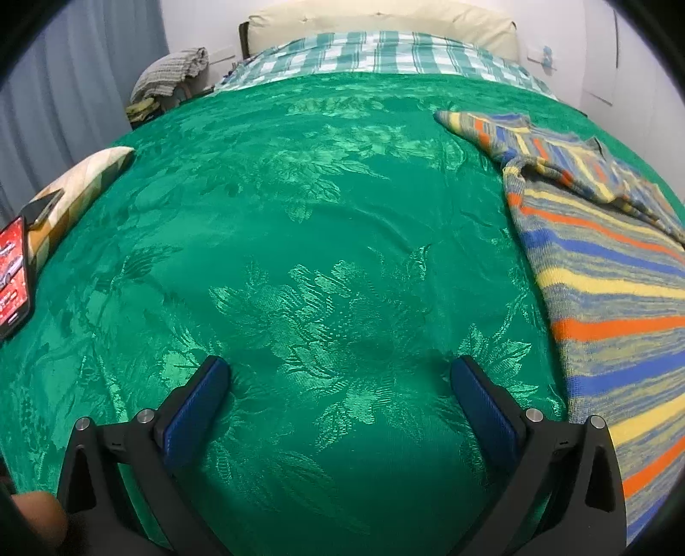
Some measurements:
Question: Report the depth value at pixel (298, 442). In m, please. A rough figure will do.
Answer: 0.07 meters

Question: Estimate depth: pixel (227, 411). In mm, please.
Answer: 81 millimeters

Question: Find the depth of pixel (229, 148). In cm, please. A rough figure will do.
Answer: 24 centimeters

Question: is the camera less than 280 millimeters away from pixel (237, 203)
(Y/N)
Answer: Y

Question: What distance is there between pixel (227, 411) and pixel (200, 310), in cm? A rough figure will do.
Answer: 5 centimeters

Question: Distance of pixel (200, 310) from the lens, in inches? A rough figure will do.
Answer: 4 inches

